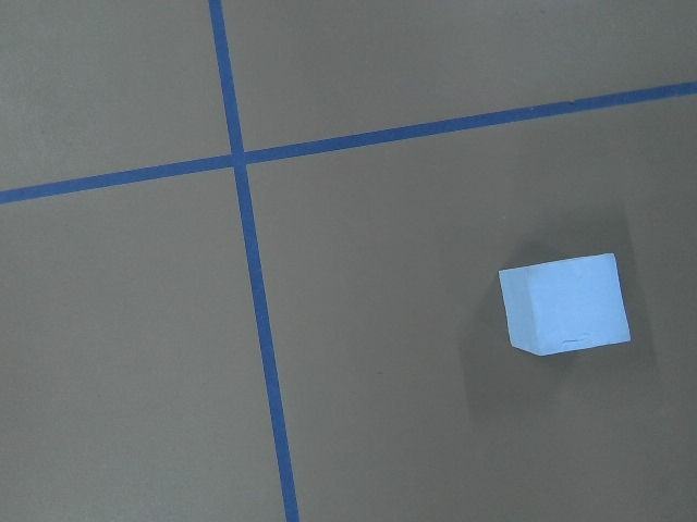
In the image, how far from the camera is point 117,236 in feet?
1.305

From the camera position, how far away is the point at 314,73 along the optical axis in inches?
15.86

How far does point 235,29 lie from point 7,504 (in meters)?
0.413

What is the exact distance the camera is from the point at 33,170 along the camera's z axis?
400 mm

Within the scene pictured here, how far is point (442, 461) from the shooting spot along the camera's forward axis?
1.275ft

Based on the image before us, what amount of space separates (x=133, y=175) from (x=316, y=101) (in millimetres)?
156

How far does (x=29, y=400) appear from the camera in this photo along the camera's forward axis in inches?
15.43

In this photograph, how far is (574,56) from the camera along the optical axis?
0.402m

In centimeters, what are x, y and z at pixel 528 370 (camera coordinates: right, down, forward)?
(14.0, 8.3, 39.2)

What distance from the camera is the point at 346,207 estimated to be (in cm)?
39.8

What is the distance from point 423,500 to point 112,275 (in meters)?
0.297

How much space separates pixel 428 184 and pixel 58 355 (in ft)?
1.047

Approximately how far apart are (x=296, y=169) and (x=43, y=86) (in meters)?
0.214

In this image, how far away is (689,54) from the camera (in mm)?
402

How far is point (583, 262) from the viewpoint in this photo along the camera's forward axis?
0.334 m

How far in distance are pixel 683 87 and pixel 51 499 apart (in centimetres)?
59.2

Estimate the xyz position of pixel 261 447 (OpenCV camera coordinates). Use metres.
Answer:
(-0.067, 0.142, 0.390)

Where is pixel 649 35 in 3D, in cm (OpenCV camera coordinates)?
(24.1, -18.3, 40.3)

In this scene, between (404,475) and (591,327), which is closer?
(591,327)

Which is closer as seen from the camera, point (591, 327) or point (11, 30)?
point (591, 327)

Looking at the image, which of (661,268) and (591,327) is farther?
(661,268)
